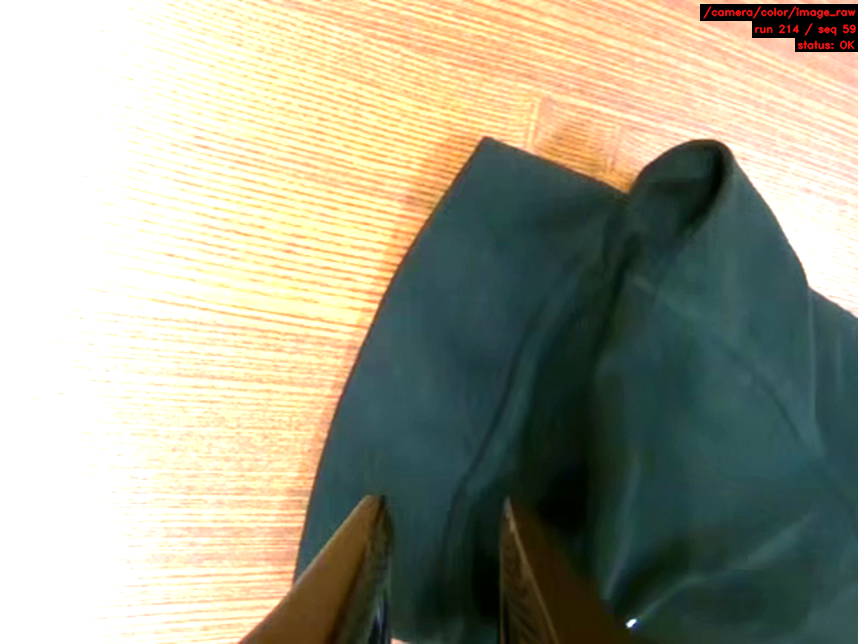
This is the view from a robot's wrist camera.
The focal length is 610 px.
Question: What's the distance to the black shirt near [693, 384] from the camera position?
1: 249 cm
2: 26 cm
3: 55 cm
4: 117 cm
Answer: 2

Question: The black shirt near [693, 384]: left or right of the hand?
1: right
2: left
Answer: 1

